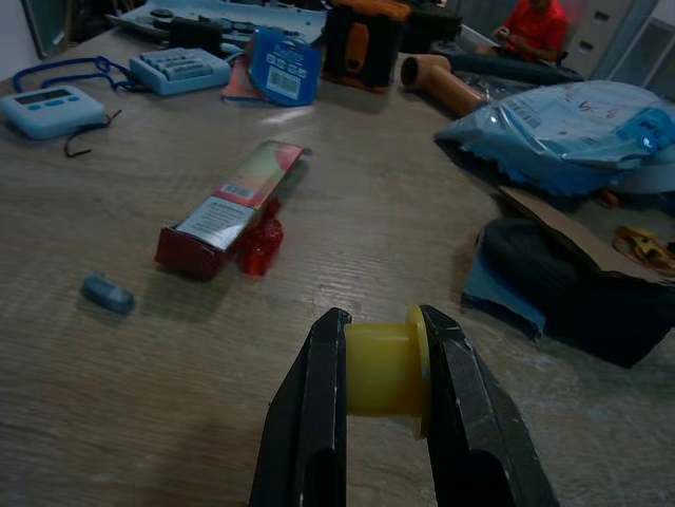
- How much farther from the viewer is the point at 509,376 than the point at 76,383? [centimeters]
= 3.9
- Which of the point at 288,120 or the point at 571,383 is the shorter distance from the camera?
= point at 571,383
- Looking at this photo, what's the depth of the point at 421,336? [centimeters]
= 9.4
